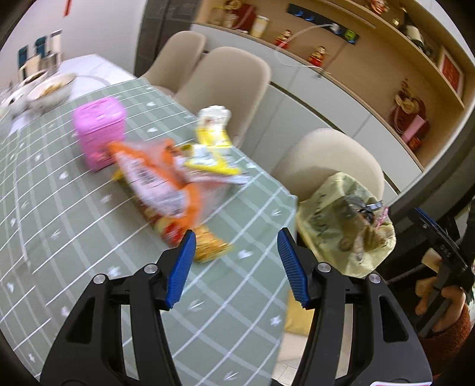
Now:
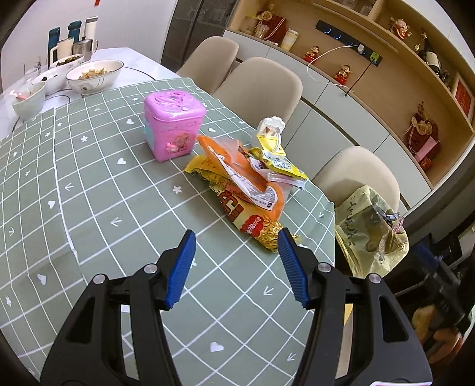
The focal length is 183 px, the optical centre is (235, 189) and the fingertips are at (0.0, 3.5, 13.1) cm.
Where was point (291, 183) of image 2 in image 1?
[222, 181]
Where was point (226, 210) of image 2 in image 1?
[147, 218]
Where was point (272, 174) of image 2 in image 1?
[195, 173]
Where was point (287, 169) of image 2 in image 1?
[209, 165]
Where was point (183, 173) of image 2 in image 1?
[112, 181]
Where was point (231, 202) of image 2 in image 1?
[147, 210]
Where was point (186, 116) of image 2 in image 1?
[101, 124]
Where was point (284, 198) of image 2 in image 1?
[203, 201]
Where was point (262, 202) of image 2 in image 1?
[167, 209]
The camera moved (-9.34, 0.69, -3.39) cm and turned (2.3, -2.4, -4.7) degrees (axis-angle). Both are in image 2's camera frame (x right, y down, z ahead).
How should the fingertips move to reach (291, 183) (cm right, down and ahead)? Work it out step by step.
In image 1: (222, 181)
Lens distortion: small
Without the rotation = (222, 181) rotated by (-2.3, 2.4, 4.7) degrees = (230, 188)
Parallax in x = 230 - 291 = -61 px
Pixels from centre = 230 - 235 = -5 px
Depth = (focal length × move right - pixels from centre × move ahead) / parallax = (183 × (-9.34) - (-5) × (-3.39)) / (-61) = (-1709.22 - 16.95) / (-61) = -1726.17 / (-61) = 28.3 cm
Right of the camera ≈ 8.9 cm
Down from the camera ≈ -1.0 cm
Offset = (right, down, depth) - fingertips = (8.9, -1.0, 28.3) - (0.0, 3.5, 13.1) = (8.9, -4.5, 15.2) cm
If I closed now, would that point be between the fingertips? no
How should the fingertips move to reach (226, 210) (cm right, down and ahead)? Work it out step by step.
In image 1: (147, 218)
Lens distortion: too large to triangulate
Depth by eye ≈ 24.9 cm
Right of the camera = (x - centre x) × depth / focal length = (226 - 235) × 24.9 / 183 = -1.2 cm
Down from the camera = (y - centre y) × depth / focal length = (210 - 189) × 24.9 / 183 = 2.9 cm
Offset = (right, down, depth) - fingertips = (-1.2, 2.9, 24.9) - (0.0, 3.5, 13.1) = (-1.2, -0.6, 11.8) cm
If I closed now, would that point be between the fingertips? no
